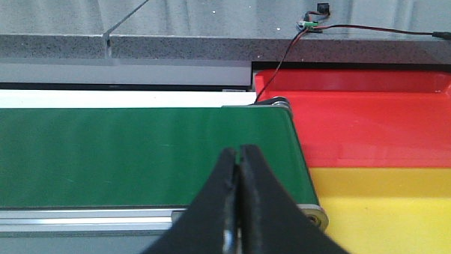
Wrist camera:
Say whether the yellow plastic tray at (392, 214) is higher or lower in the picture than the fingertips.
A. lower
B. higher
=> A
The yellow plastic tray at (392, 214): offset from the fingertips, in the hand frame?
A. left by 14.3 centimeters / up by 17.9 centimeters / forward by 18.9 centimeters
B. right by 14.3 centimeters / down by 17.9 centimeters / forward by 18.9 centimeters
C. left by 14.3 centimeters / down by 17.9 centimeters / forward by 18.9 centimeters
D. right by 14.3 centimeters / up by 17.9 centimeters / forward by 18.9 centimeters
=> B
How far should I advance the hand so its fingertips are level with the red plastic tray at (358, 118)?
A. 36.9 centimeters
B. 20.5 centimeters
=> A
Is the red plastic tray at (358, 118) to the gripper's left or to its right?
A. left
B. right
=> B
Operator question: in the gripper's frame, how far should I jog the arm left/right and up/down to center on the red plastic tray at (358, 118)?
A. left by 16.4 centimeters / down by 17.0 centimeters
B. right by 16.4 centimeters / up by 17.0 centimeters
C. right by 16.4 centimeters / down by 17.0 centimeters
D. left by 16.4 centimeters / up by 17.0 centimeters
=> C
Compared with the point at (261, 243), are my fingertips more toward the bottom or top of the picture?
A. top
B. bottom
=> A
